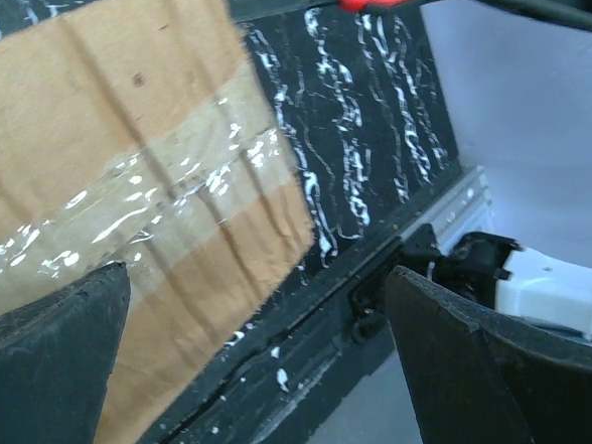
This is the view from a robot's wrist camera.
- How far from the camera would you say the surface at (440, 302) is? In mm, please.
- Looks like 109 mm.
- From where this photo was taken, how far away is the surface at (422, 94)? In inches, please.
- Close to 26.1 in.
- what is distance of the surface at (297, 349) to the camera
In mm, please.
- Around 485 mm.
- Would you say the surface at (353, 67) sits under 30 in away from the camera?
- Yes
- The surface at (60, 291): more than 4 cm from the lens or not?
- Yes
